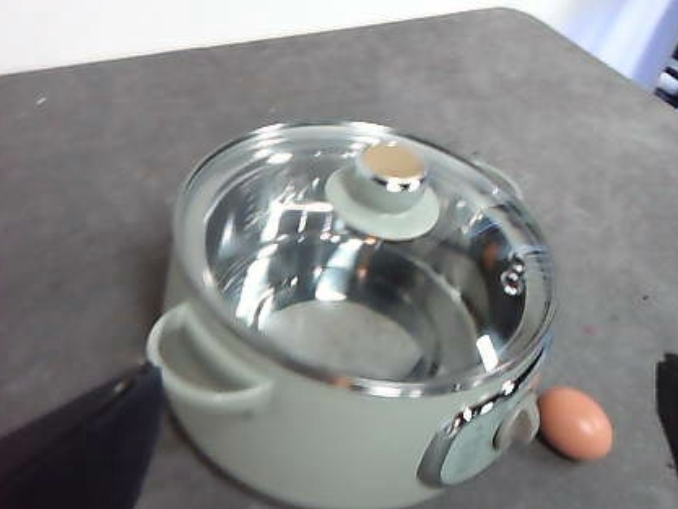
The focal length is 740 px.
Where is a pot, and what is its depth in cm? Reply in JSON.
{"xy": [350, 339], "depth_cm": 56.7}
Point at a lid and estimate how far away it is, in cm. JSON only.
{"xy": [360, 252], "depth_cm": 57.4}
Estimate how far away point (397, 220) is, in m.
0.420
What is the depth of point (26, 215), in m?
0.593
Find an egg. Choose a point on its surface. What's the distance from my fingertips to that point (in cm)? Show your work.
Where the fingertips would meet: pixel (409, 382), depth: about 13.3 cm
Egg: pixel (573, 420), depth: about 52.4 cm
Ahead = object depth - fingertip depth = 52.4 - 13.3 = 39.1 cm
Right of the fingertips: about 11.5 cm
Down from the fingertips: about 10.6 cm
Straight-line distance = sqrt(ahead^2 + right^2 + down^2) = sqrt(39.1^2 + 11.5^2 + 10.6^2) = 42.1 cm
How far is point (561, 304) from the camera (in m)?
0.668
